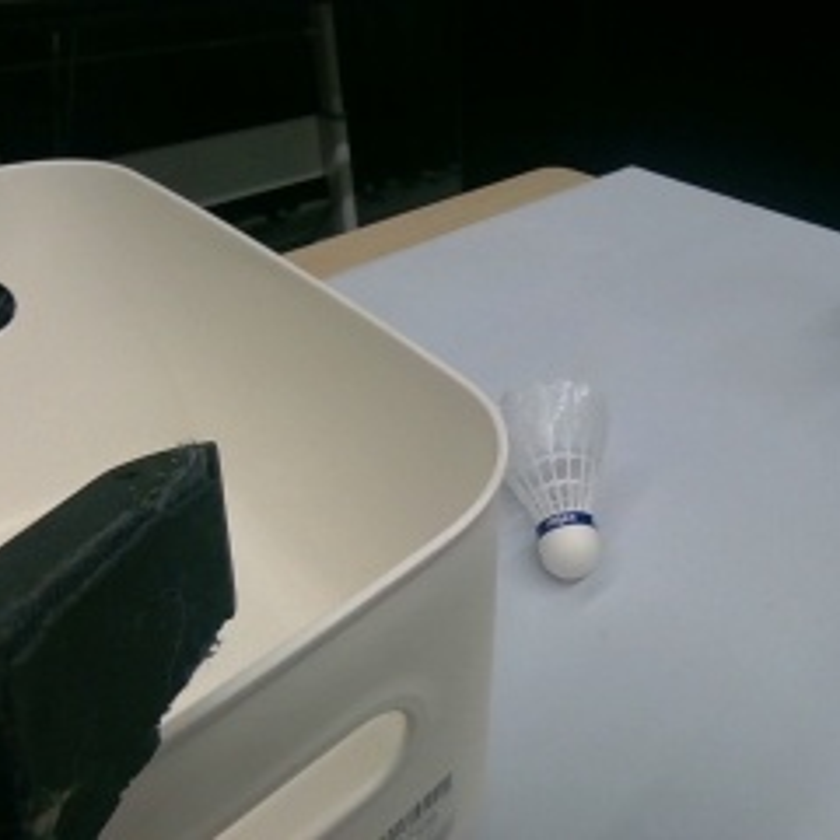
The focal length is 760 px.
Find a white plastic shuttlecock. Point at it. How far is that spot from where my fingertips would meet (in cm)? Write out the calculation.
Where the fingertips would meet: pixel (601, 463), depth ≈ 11.2 cm
White plastic shuttlecock: pixel (554, 411), depth ≈ 33.0 cm
Forward = object depth − fingertip depth = 33.0 − 11.2 = 21.8 cm
Right of the fingertips ≈ 0.1 cm
Down from the fingertips ≈ -1.0 cm
Total distance = √(forward² + right² + down²) = √(21.8² + 0.1² + (-1.0)²) = 21.8 cm
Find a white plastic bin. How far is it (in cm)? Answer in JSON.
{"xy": [173, 341], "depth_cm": 31.4}
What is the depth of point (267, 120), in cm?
186.4
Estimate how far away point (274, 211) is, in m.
2.171
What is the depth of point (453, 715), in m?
0.172
